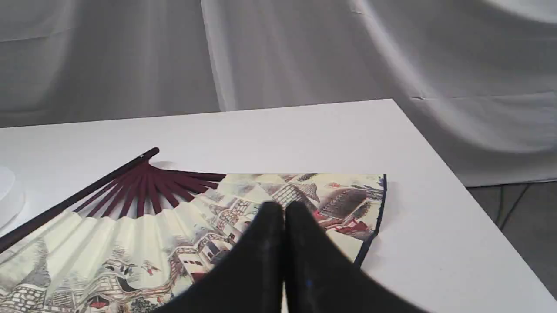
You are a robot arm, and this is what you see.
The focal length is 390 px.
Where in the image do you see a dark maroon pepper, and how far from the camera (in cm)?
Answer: The camera can't see the dark maroon pepper from here.
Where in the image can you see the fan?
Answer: (183, 221)
